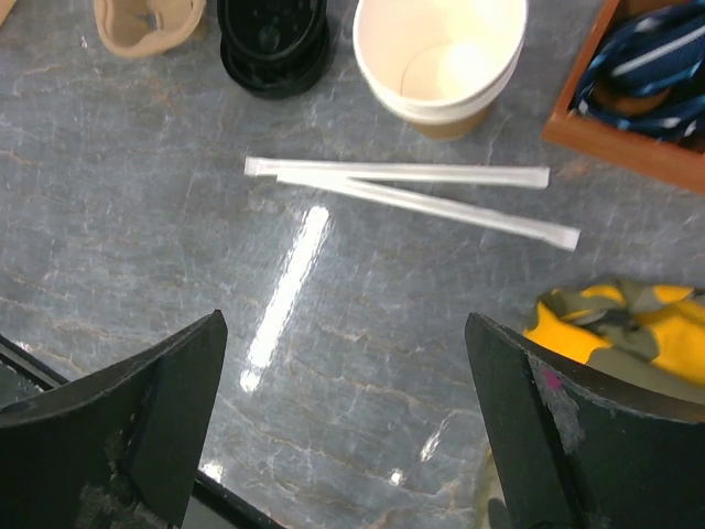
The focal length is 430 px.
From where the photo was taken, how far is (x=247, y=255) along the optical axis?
37.9 cm

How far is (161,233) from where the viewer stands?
403 mm

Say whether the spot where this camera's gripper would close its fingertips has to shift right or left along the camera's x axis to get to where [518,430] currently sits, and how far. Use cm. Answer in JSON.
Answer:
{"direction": "right", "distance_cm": 4.3}

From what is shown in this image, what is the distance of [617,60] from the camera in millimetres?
252

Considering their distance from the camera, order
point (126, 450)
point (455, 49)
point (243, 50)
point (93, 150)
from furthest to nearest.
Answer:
1. point (93, 150)
2. point (243, 50)
3. point (455, 49)
4. point (126, 450)

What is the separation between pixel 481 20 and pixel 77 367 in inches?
18.38

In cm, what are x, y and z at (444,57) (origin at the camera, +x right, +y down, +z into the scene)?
(6.5, -14.4, 29.7)

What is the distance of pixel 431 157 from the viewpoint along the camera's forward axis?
337 millimetres

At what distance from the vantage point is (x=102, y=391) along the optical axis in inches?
3.23

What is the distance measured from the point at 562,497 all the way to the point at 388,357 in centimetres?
26.5

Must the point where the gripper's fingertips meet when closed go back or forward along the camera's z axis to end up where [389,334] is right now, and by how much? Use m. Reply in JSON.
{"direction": "forward", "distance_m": 0.198}

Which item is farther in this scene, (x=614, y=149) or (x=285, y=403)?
(x=285, y=403)

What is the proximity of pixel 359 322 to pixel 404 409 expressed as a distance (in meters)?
0.078

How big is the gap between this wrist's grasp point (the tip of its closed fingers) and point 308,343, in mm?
223

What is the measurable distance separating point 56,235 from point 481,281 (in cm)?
41.7

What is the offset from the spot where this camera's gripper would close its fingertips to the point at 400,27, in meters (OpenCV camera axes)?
(0.032, -0.166, 0.111)

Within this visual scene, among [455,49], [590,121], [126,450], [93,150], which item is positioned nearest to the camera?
[126,450]

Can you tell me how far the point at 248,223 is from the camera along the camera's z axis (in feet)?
1.243

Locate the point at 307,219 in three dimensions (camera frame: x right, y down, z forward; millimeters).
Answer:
(-36, -39, 364)

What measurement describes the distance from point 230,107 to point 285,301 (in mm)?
180

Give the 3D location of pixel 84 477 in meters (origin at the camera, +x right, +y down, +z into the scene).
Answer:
(-0.044, 0.035, 0.071)

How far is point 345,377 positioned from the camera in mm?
357

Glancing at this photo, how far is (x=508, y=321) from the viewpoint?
323 millimetres

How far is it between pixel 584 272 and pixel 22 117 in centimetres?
55.5

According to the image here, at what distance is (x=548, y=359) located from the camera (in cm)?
10.0

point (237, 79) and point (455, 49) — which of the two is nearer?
point (455, 49)
